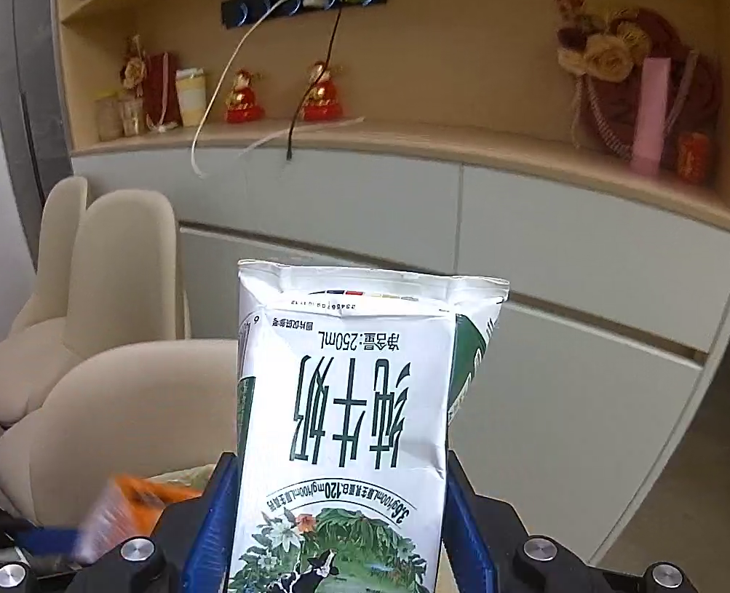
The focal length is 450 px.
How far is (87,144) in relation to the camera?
1.21 m

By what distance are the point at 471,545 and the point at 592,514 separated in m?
0.84

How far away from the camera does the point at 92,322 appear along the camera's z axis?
92.6 centimetres

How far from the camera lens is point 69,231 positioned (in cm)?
108.5

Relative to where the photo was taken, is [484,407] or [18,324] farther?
[18,324]

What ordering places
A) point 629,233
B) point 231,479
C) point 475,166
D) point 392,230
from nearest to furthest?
point 231,479 < point 629,233 < point 475,166 < point 392,230

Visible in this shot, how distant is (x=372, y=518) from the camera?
8.8 centimetres

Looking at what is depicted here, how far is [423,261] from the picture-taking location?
0.71m

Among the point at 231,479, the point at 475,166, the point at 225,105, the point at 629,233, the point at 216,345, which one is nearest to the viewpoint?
the point at 231,479

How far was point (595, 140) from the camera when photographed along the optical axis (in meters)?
0.73

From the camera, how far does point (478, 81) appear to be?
809 mm

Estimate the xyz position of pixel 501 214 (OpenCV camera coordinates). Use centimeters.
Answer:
(19.3, -11.9, 61.0)

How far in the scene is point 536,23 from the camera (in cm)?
69.7

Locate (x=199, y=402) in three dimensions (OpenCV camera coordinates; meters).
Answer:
(-0.124, 0.078, 0.317)

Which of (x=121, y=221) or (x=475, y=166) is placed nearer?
(x=475, y=166)

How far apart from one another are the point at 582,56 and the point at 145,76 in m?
1.25

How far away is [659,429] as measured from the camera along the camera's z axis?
58.1 cm

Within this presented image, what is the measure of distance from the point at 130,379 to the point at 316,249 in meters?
0.53

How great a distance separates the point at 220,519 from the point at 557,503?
33.58 inches

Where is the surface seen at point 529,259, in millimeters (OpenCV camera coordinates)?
(235, -57, 614)

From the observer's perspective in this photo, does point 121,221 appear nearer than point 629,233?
No

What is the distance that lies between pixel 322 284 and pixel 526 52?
2.753ft

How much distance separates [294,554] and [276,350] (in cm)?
4.9
